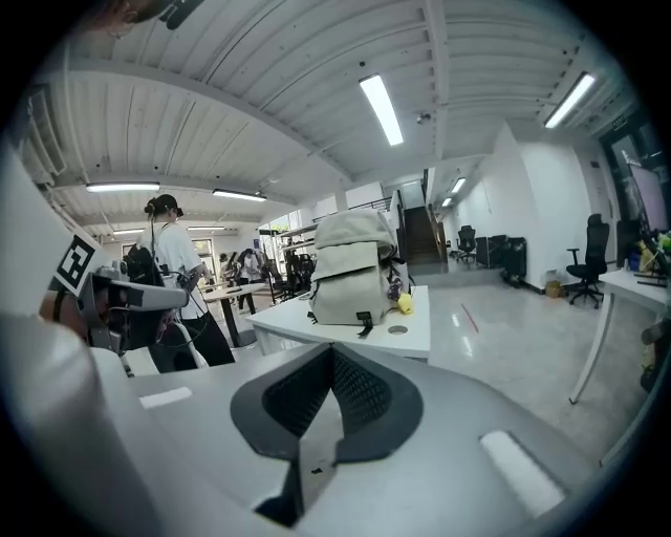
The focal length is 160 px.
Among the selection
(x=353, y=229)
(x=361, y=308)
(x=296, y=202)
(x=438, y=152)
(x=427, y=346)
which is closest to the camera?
(x=427, y=346)

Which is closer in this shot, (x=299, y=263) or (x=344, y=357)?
(x=344, y=357)

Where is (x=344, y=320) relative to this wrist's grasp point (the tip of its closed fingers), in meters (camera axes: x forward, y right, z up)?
(0.389, 0.042, -0.129)

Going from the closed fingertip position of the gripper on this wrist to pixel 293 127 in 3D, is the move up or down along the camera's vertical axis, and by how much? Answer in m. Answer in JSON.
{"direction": "up", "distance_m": 1.982}

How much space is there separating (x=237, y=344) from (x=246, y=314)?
1365mm

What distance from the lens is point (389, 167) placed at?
3.120 meters

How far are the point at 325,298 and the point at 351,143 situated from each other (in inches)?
114.05

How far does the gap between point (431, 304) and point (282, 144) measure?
346.5 cm

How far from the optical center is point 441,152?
2.310m

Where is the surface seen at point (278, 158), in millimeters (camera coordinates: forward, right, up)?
(2383, -973, 1868)

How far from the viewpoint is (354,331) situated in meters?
0.455

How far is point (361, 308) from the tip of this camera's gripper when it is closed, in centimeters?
37.3

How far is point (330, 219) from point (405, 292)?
1.263 feet

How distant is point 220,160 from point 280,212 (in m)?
2.481

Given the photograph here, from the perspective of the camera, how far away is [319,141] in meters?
2.159

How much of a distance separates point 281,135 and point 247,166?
37.42 inches

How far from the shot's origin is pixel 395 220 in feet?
16.172

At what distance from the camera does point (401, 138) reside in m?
1.709

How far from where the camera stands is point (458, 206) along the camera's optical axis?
3.883 metres

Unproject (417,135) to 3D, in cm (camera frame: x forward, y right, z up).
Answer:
(213.1, 150.2, 230.0)

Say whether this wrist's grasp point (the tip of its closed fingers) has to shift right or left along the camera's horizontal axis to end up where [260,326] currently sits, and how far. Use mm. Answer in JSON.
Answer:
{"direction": "left", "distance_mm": 338}

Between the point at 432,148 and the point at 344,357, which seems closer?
the point at 344,357

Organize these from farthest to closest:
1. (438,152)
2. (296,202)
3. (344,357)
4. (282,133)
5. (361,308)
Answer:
(296,202), (438,152), (282,133), (361,308), (344,357)

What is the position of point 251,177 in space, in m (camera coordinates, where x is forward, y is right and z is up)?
(2.748, -1.678, 1.772)

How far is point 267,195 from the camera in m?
3.499

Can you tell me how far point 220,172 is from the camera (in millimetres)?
2272
